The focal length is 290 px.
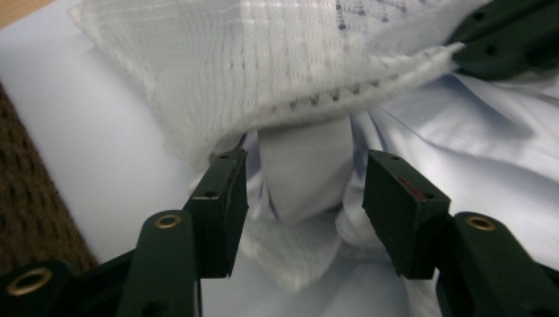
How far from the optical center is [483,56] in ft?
0.291

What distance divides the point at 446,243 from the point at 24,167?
242 mm

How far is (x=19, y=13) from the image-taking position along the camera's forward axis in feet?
0.865

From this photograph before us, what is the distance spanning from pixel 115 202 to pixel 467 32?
22.0cm

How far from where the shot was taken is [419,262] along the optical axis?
0.227 ft

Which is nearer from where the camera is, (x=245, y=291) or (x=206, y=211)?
(x=206, y=211)

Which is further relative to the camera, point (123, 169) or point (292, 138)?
point (123, 169)

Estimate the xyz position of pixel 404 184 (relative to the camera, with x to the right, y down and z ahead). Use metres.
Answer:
(0.033, 0.007, 0.075)

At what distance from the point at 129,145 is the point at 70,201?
5.5 centimetres

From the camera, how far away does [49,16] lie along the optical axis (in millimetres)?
262

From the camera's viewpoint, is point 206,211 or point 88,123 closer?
point 206,211

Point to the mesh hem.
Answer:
(264, 60)

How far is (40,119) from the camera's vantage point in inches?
8.83

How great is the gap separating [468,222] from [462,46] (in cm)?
6.2

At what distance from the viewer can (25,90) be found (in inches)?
9.22

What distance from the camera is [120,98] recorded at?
231 millimetres

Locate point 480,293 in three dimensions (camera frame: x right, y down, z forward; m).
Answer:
(0.036, 0.024, 0.050)

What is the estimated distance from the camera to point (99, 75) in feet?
0.783
